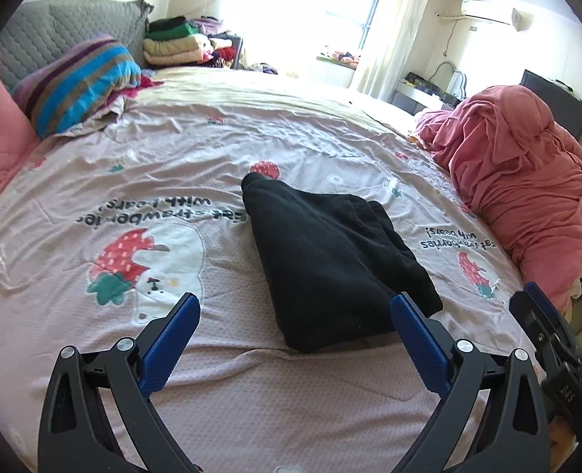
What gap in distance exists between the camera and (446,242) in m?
0.402

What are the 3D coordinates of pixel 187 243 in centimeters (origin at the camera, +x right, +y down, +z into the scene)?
(-12.9, 0.9, 27.7)

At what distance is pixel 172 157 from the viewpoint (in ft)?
1.296

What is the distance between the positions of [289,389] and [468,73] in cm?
327.5

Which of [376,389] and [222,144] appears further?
[222,144]

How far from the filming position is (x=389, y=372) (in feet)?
0.668

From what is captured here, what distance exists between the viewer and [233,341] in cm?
20.2

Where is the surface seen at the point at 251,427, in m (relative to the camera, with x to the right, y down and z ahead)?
(-0.033, 0.159, 0.147)

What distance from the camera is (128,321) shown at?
185 mm

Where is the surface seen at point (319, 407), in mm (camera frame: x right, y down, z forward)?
(24, 153, 171)

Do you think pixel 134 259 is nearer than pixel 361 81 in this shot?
Yes

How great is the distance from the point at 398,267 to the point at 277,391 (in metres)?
0.177

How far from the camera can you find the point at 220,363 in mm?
183

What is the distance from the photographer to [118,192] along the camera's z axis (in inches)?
11.51

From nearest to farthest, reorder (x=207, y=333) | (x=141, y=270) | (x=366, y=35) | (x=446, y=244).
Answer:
(x=207, y=333)
(x=141, y=270)
(x=446, y=244)
(x=366, y=35)

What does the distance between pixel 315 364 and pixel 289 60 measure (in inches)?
112.50

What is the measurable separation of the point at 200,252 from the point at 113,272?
0.114 metres

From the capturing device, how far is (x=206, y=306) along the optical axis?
227 mm

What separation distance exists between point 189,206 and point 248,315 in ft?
0.614

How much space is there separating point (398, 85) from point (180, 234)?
10.613ft

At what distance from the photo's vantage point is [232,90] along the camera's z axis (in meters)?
0.866

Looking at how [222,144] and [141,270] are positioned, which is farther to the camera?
[222,144]

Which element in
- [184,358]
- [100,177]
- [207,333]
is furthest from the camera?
[100,177]
